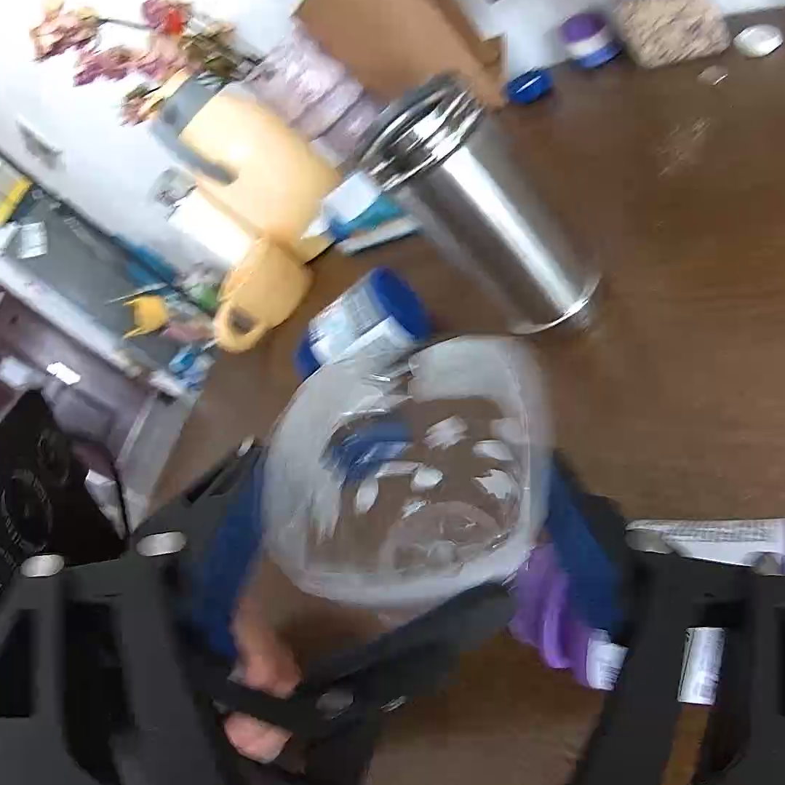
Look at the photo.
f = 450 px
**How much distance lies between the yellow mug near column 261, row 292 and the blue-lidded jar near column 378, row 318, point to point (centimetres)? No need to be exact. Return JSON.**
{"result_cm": 27}

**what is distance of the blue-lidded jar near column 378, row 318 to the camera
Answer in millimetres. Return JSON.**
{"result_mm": 293}

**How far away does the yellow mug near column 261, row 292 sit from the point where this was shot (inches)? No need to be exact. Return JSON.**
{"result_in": 20}

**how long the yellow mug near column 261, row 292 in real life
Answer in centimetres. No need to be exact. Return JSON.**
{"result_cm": 14}

